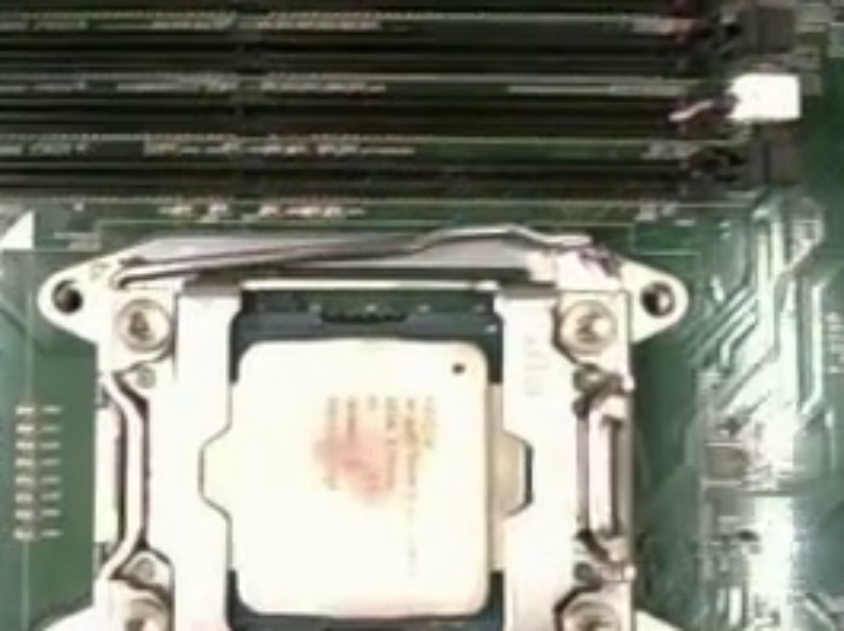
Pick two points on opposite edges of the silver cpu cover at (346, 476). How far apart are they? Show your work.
Physical span ≈ 8.2 cm
Opposite edges: (97, 481), (628, 471)
Span in pixels = sqrt((628 - 97)^2 + (481 - 471)^2) = 531 px
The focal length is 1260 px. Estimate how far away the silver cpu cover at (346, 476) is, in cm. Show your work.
Depth = focal length * physical span / span in pixels = 1260 * 8.2 / 531 = 19.5 cm
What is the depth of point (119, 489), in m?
0.196
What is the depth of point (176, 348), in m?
0.196
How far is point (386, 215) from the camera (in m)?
0.203
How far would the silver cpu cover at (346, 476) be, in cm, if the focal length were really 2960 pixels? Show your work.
Depth = focal length * physical span / span in pixels = 2960 * 8.2 / 531 = 45.7 cm
